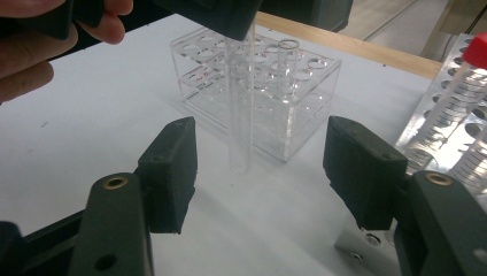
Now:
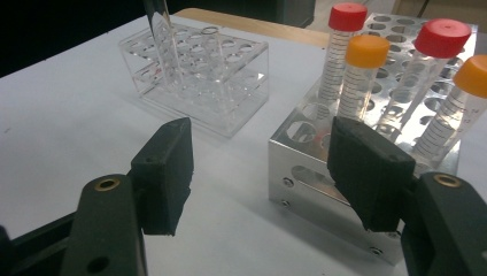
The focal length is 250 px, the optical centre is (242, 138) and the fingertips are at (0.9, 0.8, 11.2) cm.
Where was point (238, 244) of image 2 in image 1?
out of view
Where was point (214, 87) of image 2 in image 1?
[276, 105]
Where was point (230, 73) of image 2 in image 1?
[302, 93]
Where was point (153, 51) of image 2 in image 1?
[208, 56]
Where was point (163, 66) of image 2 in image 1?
[223, 75]
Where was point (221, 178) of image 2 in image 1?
[276, 211]
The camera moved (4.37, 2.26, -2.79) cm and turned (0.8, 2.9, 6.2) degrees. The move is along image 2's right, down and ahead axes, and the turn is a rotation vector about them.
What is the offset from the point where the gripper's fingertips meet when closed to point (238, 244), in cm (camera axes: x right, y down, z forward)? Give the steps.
Same point in image 1: out of view, so can't triangulate
Depth by eye ≈ 18.8 cm
Right of the camera = (x - centre x) * depth / focal length = (238 - 242) * 18.8 / 250 = -0.3 cm
Down from the camera = (y - centre y) * depth / focal length = (244 - 138) * 18.8 / 250 = 8.0 cm
From the fingertips = (right, down, depth) - fingertips = (-0.3, 8.0, 18.8) - (0.9, 0.8, 11.2) = (-1.2, 7.2, 7.6) cm
Is that point where the fingertips would close? no
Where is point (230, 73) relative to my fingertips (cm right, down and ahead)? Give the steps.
Same point in image 1: (302, 93)
Lens distortion: small
Corrected for the turn = (302, 93) rotated by (-0.8, -2.9, -6.2) degrees = (284, 92)
Parallax in x = 284 - 230 = 54 px
Pixels from centre = 284 - 242 = 42 px
Depth = (focal length * move right - pixels from centre * move ahead) / parallax = (250 * 4.37 - 42 * (-2.79)) / 54 = (1092.5 - (-117.18)) / 54 = 1209.68 / 54 = 22.4 cm
Right of the camera = (x - centre x) * depth / focal length = (230 - 242) * 22.4 / 250 = -1.1 cm
Down from the camera = (y - centre y) * depth / focal length = (73 - 138) * 22.4 / 250 = -5.8 cm
From the fingertips = (right, down, depth) - fingertips = (-1.1, -5.8, 22.4) - (0.9, 0.8, 11.2) = (-2.0, -6.6, 11.2) cm
Is that point where the fingertips would close? no
